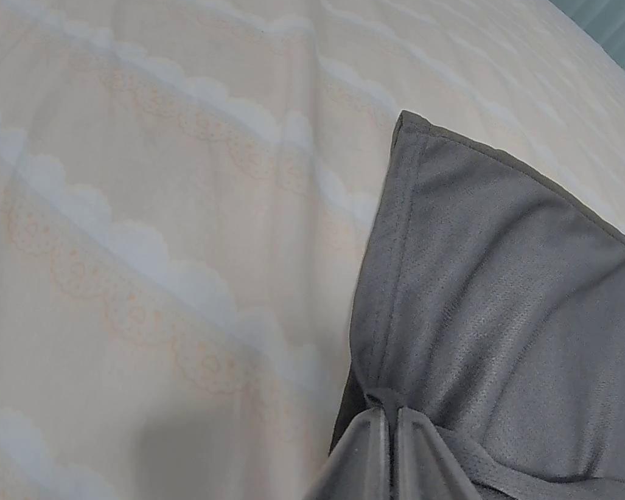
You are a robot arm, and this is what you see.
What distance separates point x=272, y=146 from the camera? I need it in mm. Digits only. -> 141
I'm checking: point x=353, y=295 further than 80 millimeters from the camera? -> yes
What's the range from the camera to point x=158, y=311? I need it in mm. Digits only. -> 105
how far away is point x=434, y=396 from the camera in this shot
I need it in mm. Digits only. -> 105
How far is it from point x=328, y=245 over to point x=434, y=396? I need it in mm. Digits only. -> 72
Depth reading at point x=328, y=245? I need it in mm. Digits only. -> 128
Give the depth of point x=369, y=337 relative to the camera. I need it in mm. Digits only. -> 113
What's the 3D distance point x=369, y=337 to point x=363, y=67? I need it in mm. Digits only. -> 167
